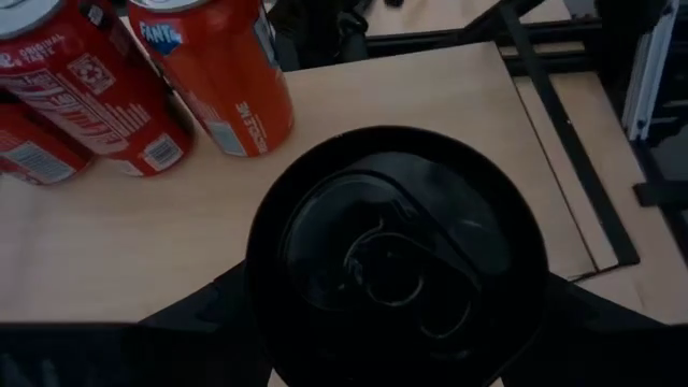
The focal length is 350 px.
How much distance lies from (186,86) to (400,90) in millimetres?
159

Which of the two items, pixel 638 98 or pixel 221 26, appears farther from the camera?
pixel 638 98

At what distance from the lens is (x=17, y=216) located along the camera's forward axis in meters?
0.25

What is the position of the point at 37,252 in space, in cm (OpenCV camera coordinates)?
(-21.3, 3.8, 23.8)

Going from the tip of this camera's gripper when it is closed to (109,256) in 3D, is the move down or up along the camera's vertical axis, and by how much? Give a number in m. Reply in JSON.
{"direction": "down", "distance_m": 0.021}

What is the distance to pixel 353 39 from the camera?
384 mm

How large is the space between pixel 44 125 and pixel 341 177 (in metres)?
0.25

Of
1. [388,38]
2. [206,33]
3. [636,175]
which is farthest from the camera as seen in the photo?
[388,38]

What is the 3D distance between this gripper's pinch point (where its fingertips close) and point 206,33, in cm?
13.2

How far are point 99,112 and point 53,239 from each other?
11.5 centimetres

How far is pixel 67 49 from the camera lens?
0.530ft

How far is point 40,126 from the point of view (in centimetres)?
21.6

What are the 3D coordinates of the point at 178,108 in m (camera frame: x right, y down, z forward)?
(-0.115, -0.061, 0.238)

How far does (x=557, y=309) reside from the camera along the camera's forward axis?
0.07m

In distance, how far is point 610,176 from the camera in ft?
1.28

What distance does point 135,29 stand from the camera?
0.537 feet

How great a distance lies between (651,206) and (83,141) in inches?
20.45

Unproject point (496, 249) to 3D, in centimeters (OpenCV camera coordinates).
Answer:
(2.7, 1.0, 6.2)

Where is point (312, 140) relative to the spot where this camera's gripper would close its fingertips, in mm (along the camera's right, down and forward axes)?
(-36, -61, 153)

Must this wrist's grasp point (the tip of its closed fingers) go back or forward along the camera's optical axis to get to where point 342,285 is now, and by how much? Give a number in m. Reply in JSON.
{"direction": "back", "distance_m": 0.046}

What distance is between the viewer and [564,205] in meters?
0.23

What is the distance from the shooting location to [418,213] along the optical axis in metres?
0.06

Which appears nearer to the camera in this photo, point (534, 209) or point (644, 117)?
point (534, 209)

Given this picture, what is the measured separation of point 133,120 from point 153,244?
0.273 ft

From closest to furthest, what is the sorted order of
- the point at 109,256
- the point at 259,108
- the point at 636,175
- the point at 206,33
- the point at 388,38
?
the point at 206,33
the point at 259,108
the point at 109,256
the point at 636,175
the point at 388,38

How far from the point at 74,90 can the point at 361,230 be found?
0.614ft
